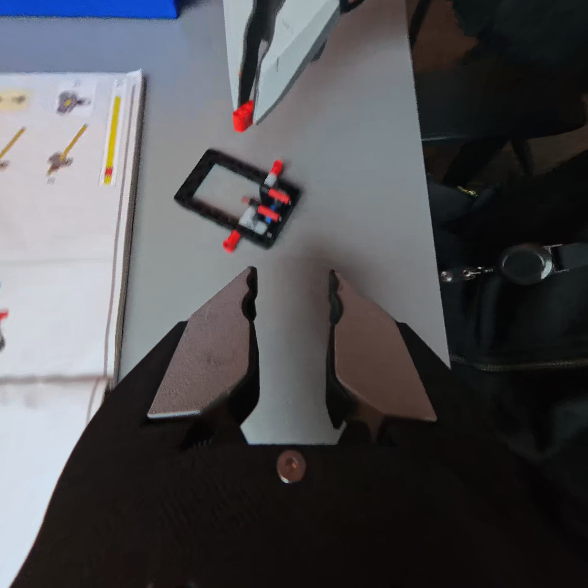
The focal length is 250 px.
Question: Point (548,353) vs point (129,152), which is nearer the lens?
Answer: point (548,353)

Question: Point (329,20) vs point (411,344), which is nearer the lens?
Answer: point (411,344)

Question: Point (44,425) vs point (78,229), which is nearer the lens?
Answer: point (44,425)

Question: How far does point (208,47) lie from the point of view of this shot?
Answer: approximately 24.1 centimeters

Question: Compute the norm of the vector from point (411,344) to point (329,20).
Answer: approximately 15.3 centimeters

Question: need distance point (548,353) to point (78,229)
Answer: approximately 35.9 centimeters

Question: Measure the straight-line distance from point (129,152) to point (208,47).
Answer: approximately 13.7 centimeters

